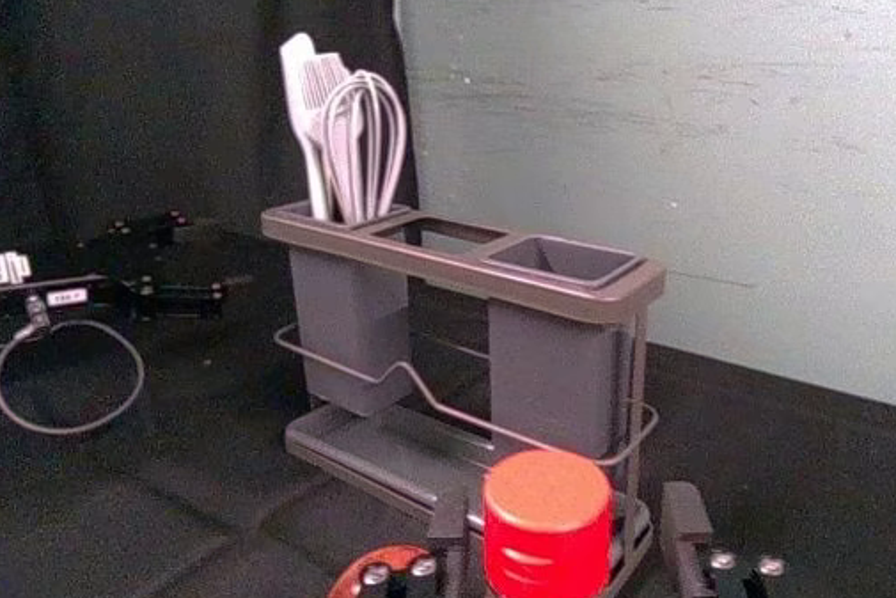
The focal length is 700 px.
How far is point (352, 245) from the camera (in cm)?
36.4
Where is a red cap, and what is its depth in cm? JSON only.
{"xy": [547, 529], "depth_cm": 14.5}
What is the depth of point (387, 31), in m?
0.996
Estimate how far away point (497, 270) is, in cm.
31.5
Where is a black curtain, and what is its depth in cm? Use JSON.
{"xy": [167, 25], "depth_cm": 84.9}
